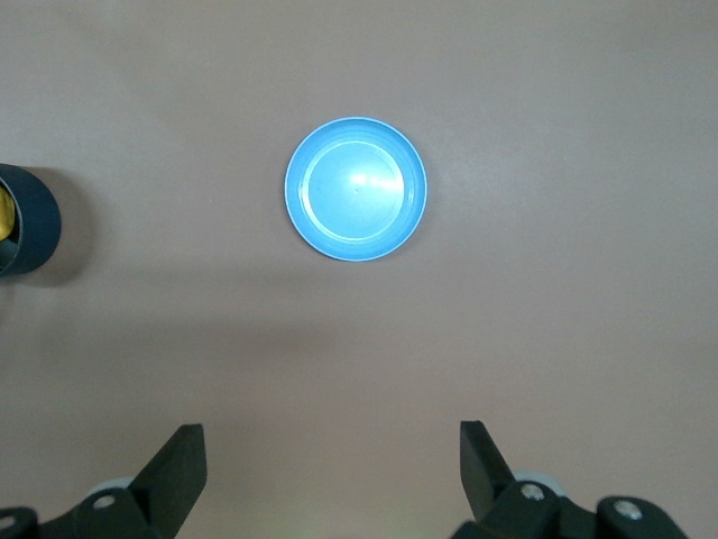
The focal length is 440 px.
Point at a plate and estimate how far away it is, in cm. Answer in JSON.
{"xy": [355, 182], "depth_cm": 62.1}
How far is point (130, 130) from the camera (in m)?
0.616
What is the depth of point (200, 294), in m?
0.648
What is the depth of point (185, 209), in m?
0.631
